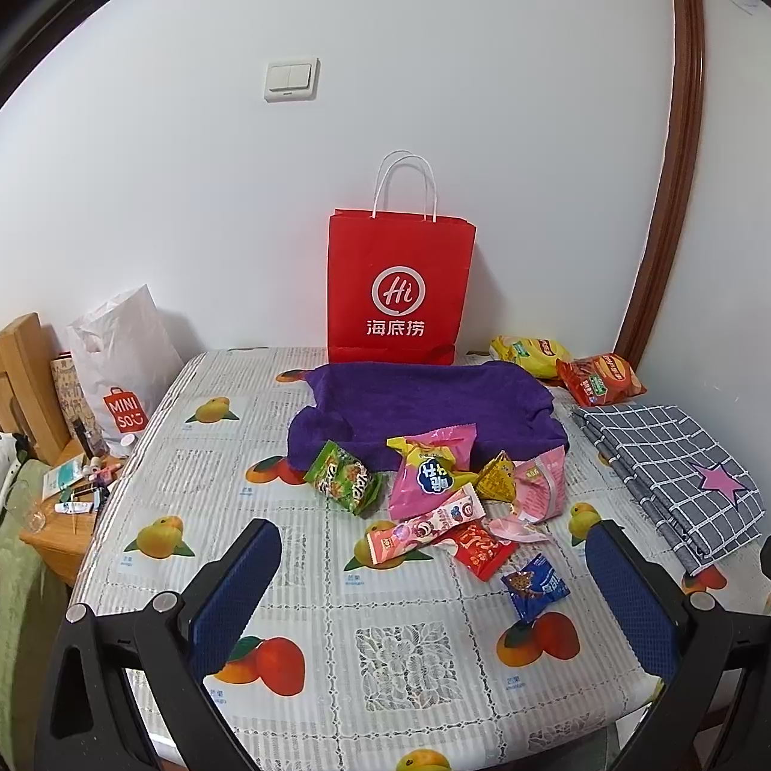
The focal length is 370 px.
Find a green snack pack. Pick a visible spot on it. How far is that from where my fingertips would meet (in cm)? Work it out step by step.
Where the fingertips would meet: pixel (432, 513), depth ≈ 13.1 cm
Green snack pack: pixel (335, 473), depth ≈ 37.6 cm
Ahead = object depth − fingertip depth = 37.6 − 13.1 = 24.5 cm
Right of the fingertips ≈ -10.2 cm
Down from the fingertips ≈ 2.4 cm
Total distance = √(ahead² + right² + down²) = √(24.5² + (-10.2)² + 2.4²) = 26.6 cm
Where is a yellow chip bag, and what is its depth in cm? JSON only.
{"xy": [495, 481], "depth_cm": 40.7}
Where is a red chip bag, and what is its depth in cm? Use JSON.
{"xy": [595, 381], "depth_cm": 63.8}
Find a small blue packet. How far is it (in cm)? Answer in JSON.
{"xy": [535, 587], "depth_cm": 31.3}
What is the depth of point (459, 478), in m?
0.383
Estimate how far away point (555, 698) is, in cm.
23.2
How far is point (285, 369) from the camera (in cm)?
62.3
